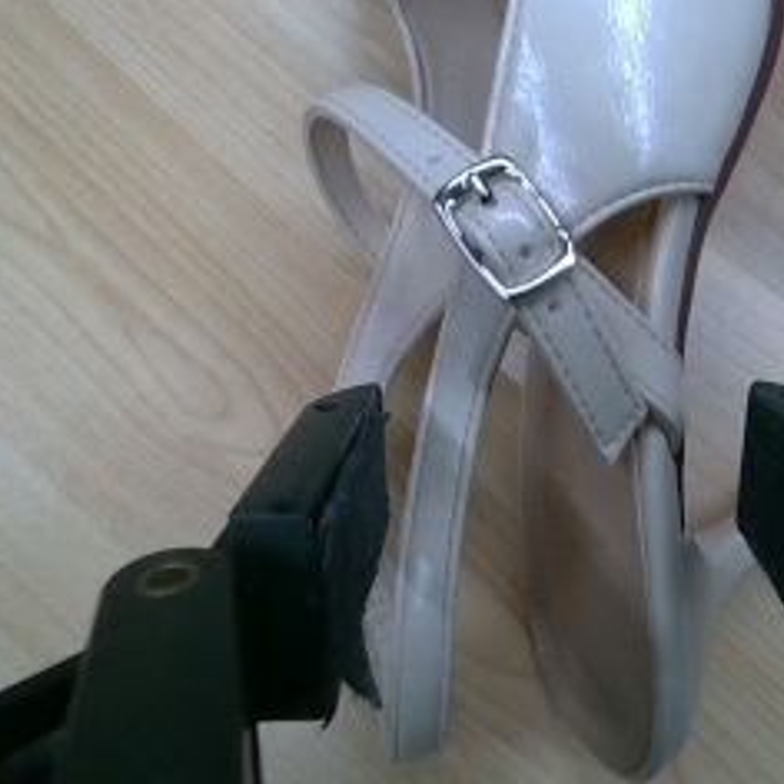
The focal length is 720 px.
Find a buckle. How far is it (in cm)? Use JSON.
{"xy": [496, 167], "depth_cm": 9.1}
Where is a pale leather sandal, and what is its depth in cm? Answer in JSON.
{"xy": [596, 81], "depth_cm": 10.4}
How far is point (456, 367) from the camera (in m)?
0.108
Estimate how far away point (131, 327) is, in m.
0.159
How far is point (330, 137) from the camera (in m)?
0.134
